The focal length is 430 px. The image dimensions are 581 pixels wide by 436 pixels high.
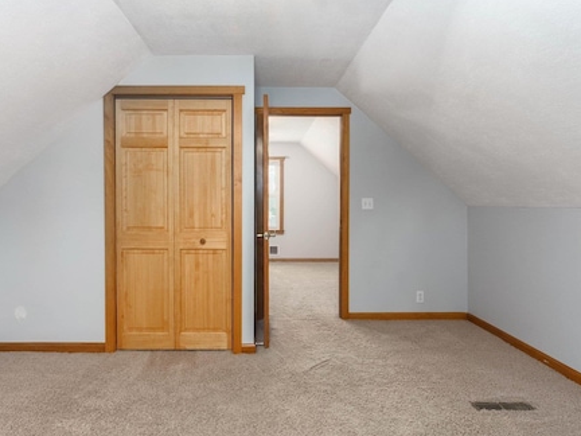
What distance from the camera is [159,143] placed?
11.0 feet

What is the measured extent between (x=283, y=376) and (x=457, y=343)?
1.63m

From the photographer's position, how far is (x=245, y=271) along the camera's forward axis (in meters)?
3.45

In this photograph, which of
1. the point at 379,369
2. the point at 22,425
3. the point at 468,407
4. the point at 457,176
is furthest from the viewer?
the point at 457,176

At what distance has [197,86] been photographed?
336 centimetres

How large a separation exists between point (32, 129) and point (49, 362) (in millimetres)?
1714

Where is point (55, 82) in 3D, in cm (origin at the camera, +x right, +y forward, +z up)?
(-152, 267, 87)

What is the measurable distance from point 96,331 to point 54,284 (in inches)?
19.8

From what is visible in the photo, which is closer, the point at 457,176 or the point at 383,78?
the point at 383,78

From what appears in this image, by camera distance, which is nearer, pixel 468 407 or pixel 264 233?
pixel 468 407

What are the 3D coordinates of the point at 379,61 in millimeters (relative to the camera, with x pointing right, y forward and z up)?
(643, 3251, 1150)

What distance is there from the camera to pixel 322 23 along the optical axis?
2.87 m

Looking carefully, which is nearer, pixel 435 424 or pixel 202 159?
pixel 435 424

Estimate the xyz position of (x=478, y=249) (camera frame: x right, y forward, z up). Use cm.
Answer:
(177, 433, -30)

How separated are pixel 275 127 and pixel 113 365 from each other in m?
5.23

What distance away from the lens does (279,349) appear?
3.52 m

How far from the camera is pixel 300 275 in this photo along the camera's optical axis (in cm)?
722

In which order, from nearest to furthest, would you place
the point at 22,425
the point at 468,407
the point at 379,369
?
the point at 22,425
the point at 468,407
the point at 379,369

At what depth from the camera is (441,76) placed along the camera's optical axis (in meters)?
2.85

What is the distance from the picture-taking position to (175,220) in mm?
3402

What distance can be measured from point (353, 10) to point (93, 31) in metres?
1.58

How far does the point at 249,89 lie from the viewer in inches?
135

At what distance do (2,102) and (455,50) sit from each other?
8.72 ft
